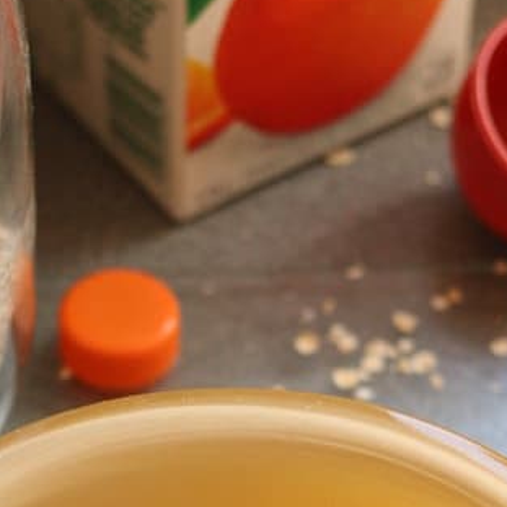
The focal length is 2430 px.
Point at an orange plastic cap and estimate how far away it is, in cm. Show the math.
Position in the image: (119, 330)
Opposite edges: (59, 341), (181, 317)
Apparent span = √((181 - 59)² + (341 - 317)²) = 124 px
Real span ≈ 3.2 cm
Distance = focal length × real span / apparent span = 2430 × 3.2 / 124 = 62.7 cm
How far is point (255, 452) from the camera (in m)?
0.535
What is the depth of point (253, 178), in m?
0.676
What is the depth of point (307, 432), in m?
0.531
